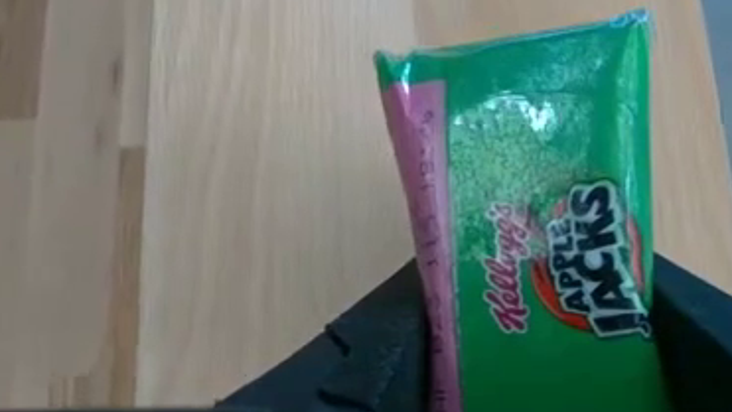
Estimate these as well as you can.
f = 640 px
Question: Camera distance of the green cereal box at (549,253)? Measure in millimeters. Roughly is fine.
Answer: around 78 millimetres

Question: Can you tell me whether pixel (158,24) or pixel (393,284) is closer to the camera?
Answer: pixel (393,284)

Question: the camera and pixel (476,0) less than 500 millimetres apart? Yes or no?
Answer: yes

